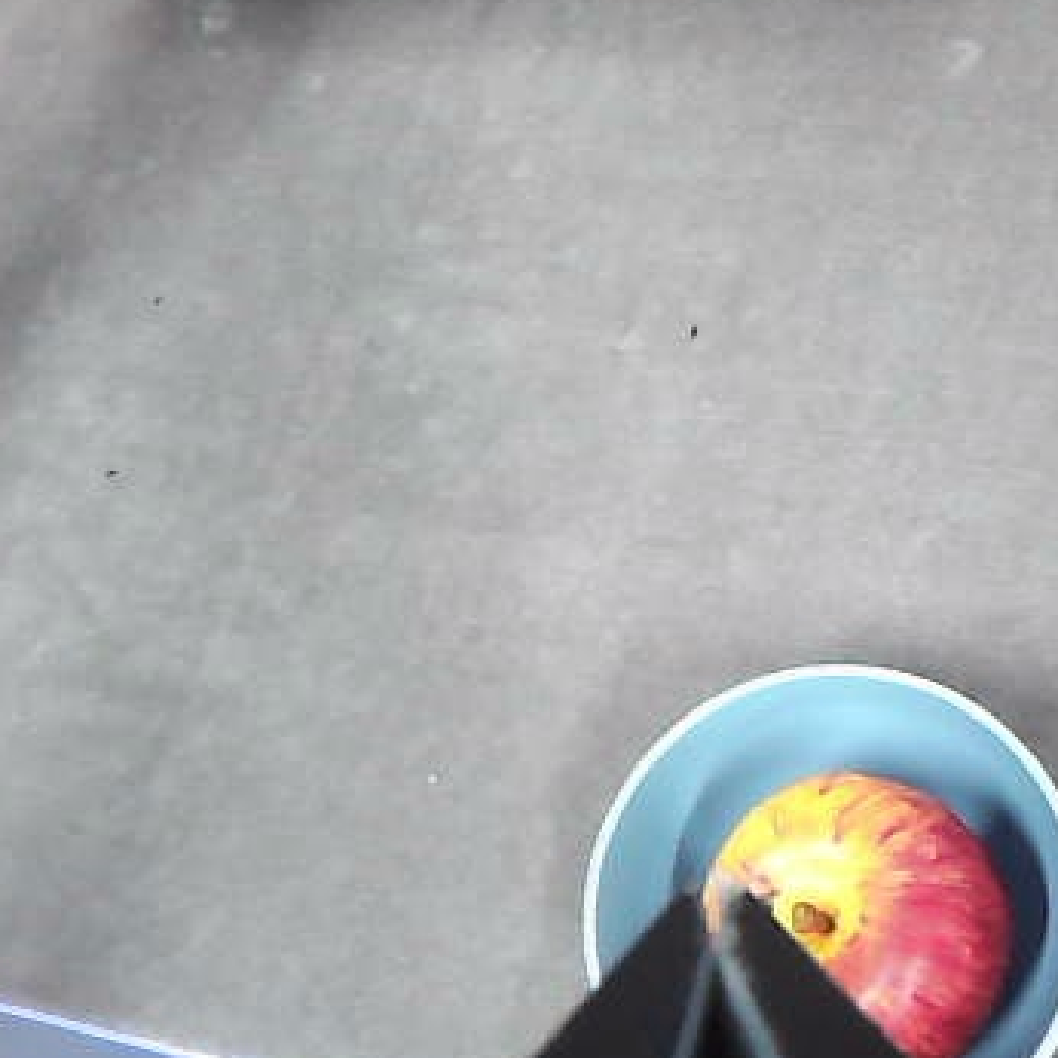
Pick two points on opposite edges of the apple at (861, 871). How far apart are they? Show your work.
Physical span: about 7.0 cm
Edge pixels: (774, 792), (1001, 997)
Span in the image = sqrt((1001 - 774)^2 + (997 - 792)^2) = 306 px
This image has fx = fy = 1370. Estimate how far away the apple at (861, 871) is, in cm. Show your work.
Depth = focal length * physical span / span in the image = 1370 * 7.0 / 306 = 31.3 cm
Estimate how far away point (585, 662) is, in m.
0.426
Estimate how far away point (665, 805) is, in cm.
36.0
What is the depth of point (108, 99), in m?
0.561
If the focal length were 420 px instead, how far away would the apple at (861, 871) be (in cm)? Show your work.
Depth = focal length * physical span / span in the image = 420 * 7.0 / 306 = 9.6 cm
